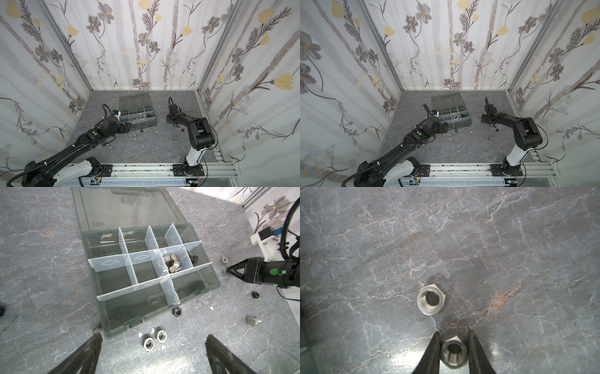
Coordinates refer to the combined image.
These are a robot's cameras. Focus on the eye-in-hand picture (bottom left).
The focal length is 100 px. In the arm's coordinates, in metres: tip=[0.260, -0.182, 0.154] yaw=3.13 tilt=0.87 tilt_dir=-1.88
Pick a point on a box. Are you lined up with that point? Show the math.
Box: pixel (211, 277)
Spot straight below the gripper: (129, 328)
Gap right in the picture ≈ 0.217 m
Gap up in the picture ≈ 0.124 m
Picture right, in the arm's axes = (cos(yaw), sin(yaw)) = (cos(3.13), sin(3.13)) = (-1.000, 0.012)
Picture up, in the arm's axes = (-sin(yaw), cos(yaw)) = (-0.012, -1.000)
Move = gap right * picture right + gap up * picture up = 0.217 * (-1.000, 0.012) + 0.124 * (-0.012, -1.000) = (-0.218, -0.121) m
Target = tip + move = (0.260, -0.182) + (-0.218, -0.121) = (0.042, -0.303) m
Length of the move = sqrt((-0.218)^2 + (-0.121)^2) = 0.249 m
Lined up (within 0.02 m)? 0.249 >= 0.02, so no
